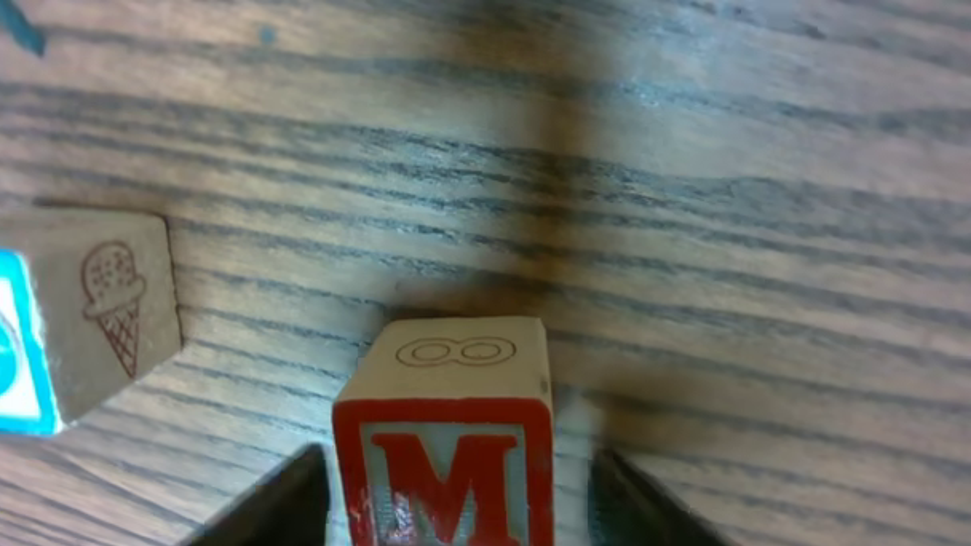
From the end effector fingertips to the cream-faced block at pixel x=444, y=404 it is 3 cm.
